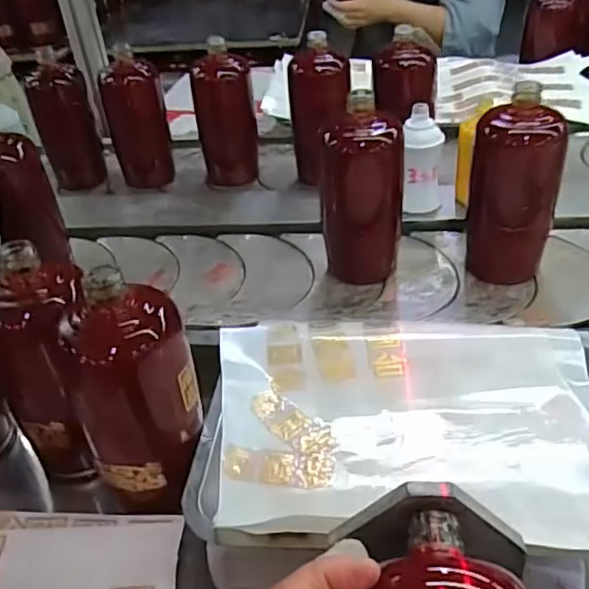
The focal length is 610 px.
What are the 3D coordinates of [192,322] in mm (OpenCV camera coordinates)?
(-100, 27, 593)

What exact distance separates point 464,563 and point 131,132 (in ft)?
2.367

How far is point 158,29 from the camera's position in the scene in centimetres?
195.3

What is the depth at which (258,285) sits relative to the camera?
0.652 meters

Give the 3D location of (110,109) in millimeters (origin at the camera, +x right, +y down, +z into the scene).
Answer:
(-248, -250, 816)

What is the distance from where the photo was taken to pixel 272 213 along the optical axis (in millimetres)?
761

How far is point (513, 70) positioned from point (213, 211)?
604 mm

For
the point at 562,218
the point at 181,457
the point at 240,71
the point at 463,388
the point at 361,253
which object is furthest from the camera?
the point at 240,71

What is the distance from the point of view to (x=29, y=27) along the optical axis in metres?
1.541

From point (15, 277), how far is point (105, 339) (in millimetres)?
93

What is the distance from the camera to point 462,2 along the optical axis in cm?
131.7

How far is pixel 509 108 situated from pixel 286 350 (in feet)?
0.990

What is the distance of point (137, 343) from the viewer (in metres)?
0.381

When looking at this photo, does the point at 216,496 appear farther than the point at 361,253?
No

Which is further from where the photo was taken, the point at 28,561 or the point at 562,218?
the point at 562,218

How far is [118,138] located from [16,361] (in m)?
0.478

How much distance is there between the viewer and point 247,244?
0.712 m

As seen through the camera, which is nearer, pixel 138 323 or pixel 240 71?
pixel 138 323

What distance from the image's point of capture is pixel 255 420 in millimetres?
442

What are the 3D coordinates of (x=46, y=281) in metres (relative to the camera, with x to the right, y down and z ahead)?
(-0.173, -0.009, 0.424)

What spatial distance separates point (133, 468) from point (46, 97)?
61.0 cm

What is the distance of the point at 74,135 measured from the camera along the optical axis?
2.793 ft

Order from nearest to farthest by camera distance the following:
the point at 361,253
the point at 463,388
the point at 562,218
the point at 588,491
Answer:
the point at 588,491, the point at 463,388, the point at 361,253, the point at 562,218
